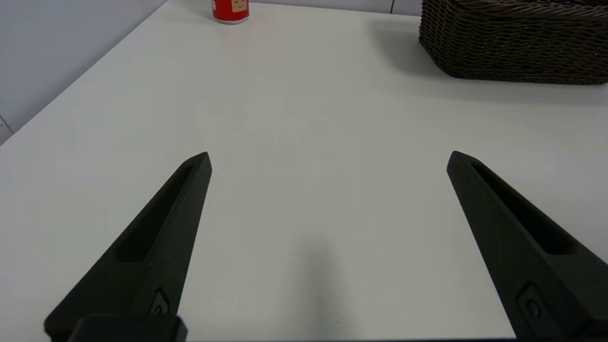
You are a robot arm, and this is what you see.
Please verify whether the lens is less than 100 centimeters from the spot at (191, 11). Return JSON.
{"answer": true}
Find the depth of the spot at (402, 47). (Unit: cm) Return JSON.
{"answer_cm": 45.9}
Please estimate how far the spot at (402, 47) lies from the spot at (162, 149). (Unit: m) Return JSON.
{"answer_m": 0.365}
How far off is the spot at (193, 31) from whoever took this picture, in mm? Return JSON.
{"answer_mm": 456}
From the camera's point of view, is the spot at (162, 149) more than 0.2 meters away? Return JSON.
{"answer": true}
